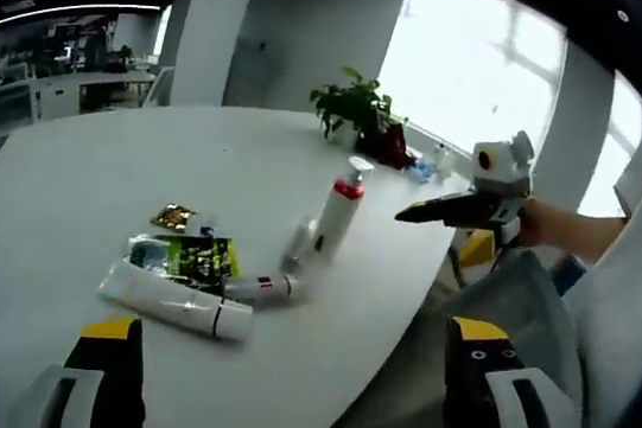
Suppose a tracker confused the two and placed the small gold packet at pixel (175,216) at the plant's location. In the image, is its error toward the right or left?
Right
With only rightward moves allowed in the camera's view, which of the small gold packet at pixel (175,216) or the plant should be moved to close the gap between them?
The small gold packet
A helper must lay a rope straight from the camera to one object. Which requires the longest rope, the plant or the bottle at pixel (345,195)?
The plant
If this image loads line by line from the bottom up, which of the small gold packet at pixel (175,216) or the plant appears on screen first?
The small gold packet
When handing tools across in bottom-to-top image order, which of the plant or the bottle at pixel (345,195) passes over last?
The plant
